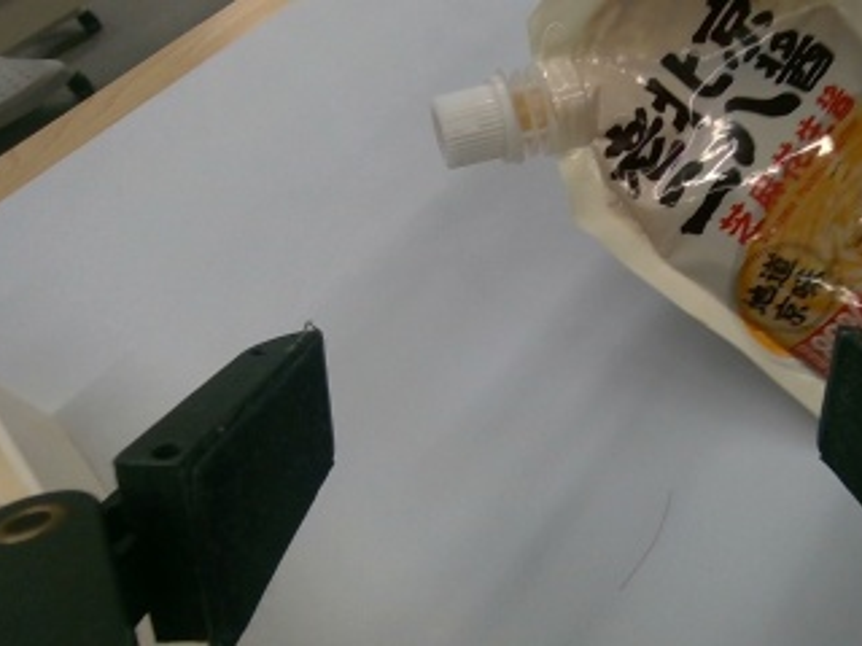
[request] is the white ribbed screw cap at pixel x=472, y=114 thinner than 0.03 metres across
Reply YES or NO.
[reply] YES
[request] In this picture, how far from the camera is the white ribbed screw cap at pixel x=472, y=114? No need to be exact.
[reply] 14 centimetres
